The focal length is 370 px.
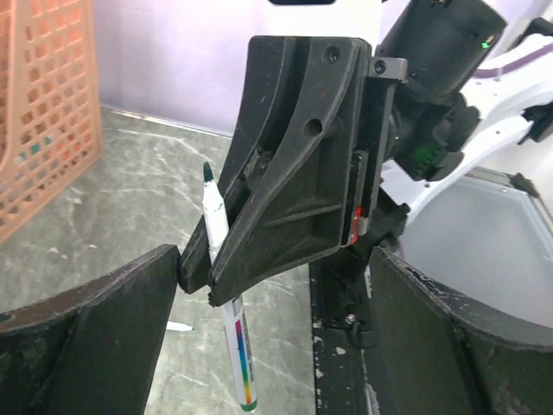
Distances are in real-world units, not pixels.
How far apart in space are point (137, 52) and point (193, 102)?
11.8 centimetres

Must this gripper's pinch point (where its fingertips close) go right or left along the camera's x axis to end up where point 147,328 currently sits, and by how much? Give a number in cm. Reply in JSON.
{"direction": "left", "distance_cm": 3.9}

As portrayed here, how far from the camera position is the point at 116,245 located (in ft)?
1.538

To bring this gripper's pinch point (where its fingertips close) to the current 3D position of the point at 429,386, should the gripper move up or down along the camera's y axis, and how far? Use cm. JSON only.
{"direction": "down", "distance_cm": 2.3}

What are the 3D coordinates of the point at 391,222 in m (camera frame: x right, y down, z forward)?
(0.131, 0.017, 0.416)

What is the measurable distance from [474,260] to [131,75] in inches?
26.20

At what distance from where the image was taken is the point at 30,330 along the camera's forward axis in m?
0.067

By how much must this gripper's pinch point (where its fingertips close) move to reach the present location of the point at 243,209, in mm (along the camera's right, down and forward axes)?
(-12, -18, 0)

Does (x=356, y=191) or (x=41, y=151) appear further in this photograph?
(x=41, y=151)

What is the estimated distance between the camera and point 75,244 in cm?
45.4

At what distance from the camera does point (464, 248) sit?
64.1 cm

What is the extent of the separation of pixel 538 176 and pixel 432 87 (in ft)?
3.225

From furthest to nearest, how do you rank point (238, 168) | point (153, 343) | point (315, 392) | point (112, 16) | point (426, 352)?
1. point (112, 16)
2. point (315, 392)
3. point (238, 168)
4. point (153, 343)
5. point (426, 352)

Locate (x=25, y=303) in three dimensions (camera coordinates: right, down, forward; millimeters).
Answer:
(-263, 100, 397)

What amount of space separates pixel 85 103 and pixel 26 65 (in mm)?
109

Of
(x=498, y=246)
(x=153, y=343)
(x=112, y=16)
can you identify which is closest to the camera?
(x=153, y=343)

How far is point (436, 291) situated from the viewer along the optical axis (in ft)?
0.311

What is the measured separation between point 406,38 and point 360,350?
0.367 m

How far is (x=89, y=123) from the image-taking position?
49.5 cm

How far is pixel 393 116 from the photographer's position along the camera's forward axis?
0.229 m

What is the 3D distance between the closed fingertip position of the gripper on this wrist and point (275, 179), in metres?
0.030

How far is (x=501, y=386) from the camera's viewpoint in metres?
0.057

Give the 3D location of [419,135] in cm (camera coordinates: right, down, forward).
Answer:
(10.9, -5.5, 27.9)

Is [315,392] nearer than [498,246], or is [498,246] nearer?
[315,392]

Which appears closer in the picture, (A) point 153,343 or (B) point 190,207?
(A) point 153,343

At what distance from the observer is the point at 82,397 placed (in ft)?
0.267

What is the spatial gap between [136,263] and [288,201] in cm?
6.9
